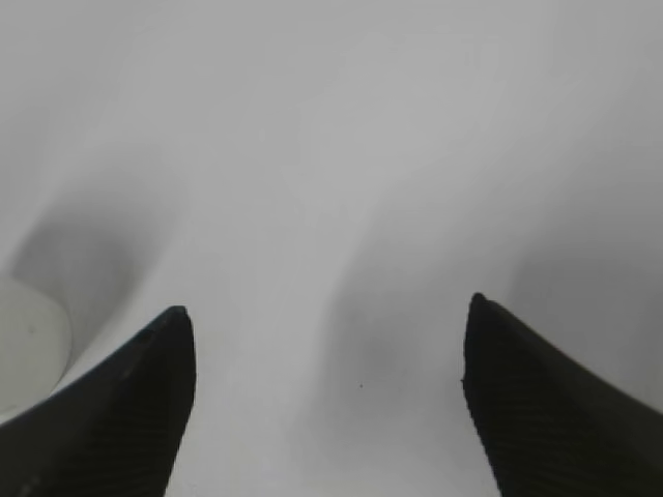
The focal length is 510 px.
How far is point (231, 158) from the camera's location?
0.791ft

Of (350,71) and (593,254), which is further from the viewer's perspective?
(350,71)

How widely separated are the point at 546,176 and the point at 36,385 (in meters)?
0.220

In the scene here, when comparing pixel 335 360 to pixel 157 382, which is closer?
pixel 157 382

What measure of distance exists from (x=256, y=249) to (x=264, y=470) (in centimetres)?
8.7

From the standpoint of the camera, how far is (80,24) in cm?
29.8

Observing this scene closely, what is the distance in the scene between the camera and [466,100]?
0.224 metres

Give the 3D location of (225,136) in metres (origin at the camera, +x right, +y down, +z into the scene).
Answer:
(-0.053, -0.045, 0.247)

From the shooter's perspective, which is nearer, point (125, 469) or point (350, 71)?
point (125, 469)

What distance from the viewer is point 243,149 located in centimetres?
24.1

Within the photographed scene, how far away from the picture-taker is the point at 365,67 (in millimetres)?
243

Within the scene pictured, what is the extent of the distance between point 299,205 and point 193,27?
0.128 m

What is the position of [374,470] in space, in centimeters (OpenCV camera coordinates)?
(1.4, 8.4, 17.9)

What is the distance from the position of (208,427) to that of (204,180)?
109mm

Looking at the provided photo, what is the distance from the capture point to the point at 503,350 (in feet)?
0.336

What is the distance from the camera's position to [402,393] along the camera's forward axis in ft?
0.610

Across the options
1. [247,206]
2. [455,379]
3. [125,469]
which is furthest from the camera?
[247,206]

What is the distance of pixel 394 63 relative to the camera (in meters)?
0.240

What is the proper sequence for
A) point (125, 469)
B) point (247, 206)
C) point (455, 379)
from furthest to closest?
point (247, 206) → point (455, 379) → point (125, 469)

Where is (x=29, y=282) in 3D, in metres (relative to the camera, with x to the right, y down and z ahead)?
(-0.143, 0.025, 0.241)

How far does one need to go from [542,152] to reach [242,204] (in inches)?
5.10

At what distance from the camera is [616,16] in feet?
0.732

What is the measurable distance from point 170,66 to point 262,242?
0.118 metres
